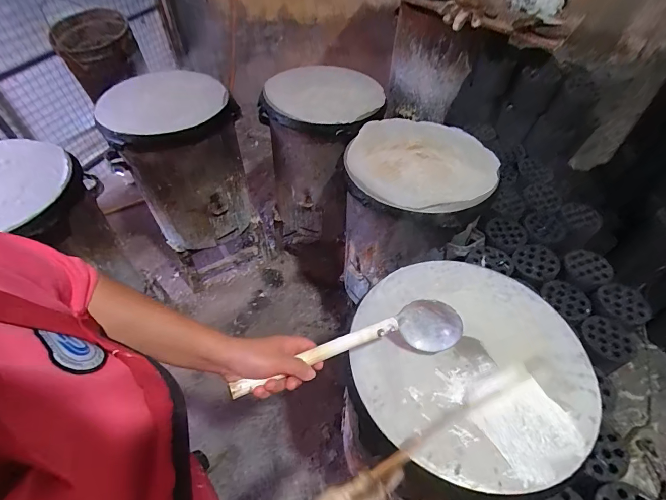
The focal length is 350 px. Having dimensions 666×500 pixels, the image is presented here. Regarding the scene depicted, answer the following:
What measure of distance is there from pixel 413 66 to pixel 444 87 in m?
0.139

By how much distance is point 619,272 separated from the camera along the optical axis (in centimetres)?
148.6

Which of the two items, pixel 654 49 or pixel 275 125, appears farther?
pixel 654 49

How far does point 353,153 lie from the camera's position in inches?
36.50

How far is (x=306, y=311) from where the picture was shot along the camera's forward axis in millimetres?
1529

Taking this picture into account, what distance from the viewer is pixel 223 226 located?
4.355 ft

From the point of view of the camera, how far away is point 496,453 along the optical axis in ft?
1.610

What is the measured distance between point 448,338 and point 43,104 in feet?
8.604

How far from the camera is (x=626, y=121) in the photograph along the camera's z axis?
1812mm

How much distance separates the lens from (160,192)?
1.192m

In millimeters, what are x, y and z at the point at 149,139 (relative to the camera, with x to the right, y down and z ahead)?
(-552, -332, 1059)

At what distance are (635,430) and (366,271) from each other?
4.011ft

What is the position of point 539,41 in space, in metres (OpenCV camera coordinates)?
(0.630, -0.637, 1.079)

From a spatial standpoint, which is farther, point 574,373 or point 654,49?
point 654,49

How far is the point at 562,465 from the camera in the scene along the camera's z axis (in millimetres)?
484

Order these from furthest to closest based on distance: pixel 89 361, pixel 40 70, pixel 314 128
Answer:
pixel 40 70 > pixel 314 128 > pixel 89 361

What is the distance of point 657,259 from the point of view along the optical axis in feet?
4.619

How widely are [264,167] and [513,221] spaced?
1.483 m

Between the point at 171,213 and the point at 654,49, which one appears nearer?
the point at 171,213

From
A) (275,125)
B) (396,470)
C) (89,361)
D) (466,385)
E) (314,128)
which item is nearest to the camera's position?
(89,361)

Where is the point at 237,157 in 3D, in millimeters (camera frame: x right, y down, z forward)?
(-342, -333, 1265)

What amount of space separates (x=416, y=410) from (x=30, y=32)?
2.786 meters

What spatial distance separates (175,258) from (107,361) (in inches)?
69.66
